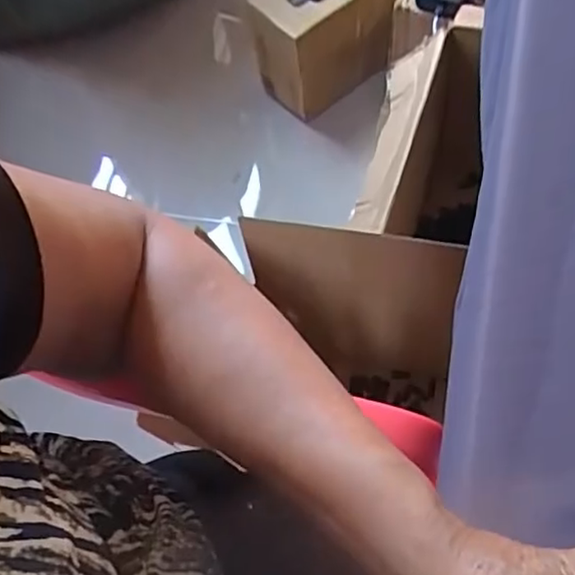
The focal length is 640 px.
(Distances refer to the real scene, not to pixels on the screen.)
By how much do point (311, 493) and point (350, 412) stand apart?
3.7cm

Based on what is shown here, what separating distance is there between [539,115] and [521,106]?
1.06 inches

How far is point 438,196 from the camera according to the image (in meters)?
1.057

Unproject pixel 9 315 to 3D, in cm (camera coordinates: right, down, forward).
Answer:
(-9.5, 1.3, 23.8)

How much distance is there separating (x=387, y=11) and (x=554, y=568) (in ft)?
3.413

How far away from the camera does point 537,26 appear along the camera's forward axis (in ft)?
1.505

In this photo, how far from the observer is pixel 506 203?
0.388 m

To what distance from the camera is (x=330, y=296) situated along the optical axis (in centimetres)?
73.0

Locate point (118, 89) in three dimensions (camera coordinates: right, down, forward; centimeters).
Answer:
(-31.5, -36.2, 139.7)

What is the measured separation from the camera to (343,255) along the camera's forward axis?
678mm

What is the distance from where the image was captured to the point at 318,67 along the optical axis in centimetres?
112.8

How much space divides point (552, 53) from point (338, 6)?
0.696 metres

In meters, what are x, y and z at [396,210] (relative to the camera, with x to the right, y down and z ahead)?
(0.190, -0.117, 1.098)

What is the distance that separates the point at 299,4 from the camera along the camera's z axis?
3.515 feet

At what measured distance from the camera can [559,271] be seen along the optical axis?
1.104 feet

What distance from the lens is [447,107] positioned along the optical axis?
961 mm
